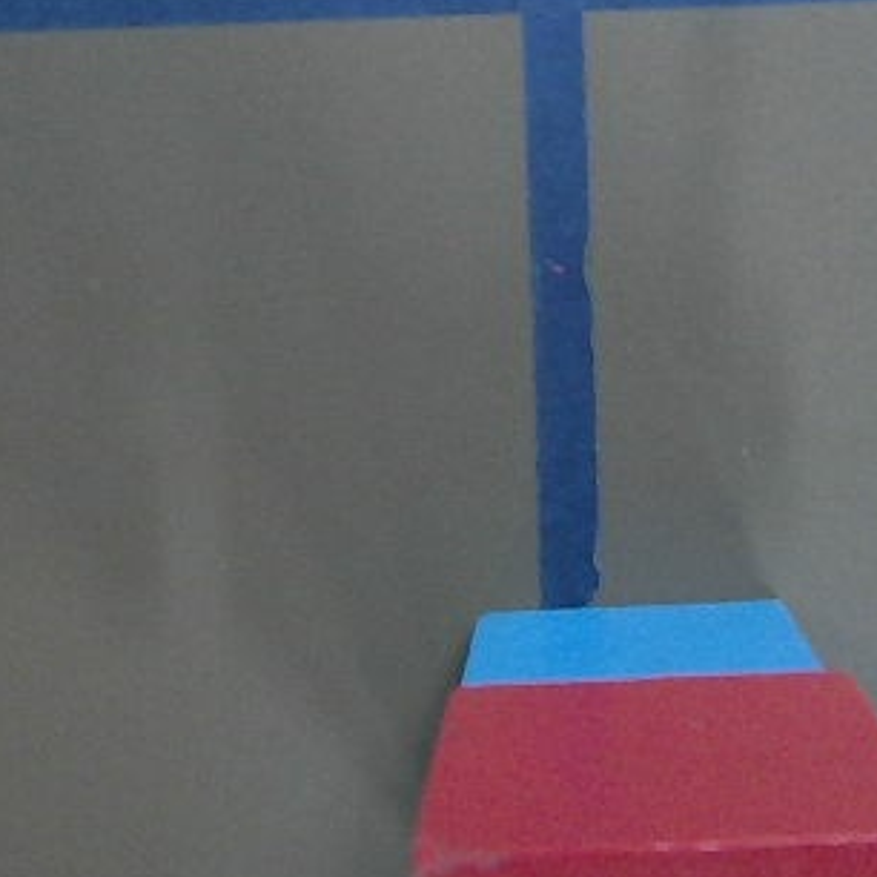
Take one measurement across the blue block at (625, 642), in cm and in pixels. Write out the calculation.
Physical span ≈ 5.0 cm
Opposite edges: (469, 650), (804, 635)
Apparent span = √((804 − 469)² + (650 − 635)²) = 335 px
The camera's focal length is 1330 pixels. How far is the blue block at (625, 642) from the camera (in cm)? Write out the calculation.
Depth = focal length × physical span ÷ apparent span = 1330 × 5.0 ÷ 335 = 19.9 cm
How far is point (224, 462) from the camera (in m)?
0.217
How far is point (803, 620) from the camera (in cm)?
21.8
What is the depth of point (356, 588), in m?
0.218
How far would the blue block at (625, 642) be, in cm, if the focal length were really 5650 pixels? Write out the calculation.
Depth = focal length × physical span ÷ apparent span = 5650 × 5.0 ÷ 335 = 84.3 cm
